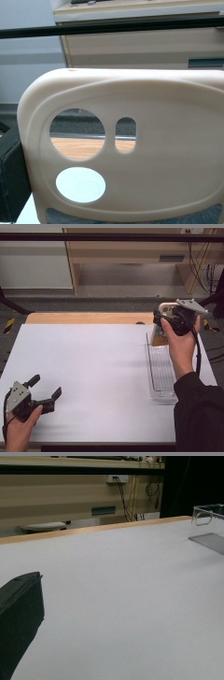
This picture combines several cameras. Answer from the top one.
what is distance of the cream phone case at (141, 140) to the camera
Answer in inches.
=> 2.7 inches.
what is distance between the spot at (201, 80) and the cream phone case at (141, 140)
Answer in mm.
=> 27 millimetres.
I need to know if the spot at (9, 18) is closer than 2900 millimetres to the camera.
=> Yes.
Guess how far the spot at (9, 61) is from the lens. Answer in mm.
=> 1453 millimetres.
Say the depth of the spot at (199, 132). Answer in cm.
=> 6.7 centimetres.
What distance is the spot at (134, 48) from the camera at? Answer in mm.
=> 1283 millimetres.
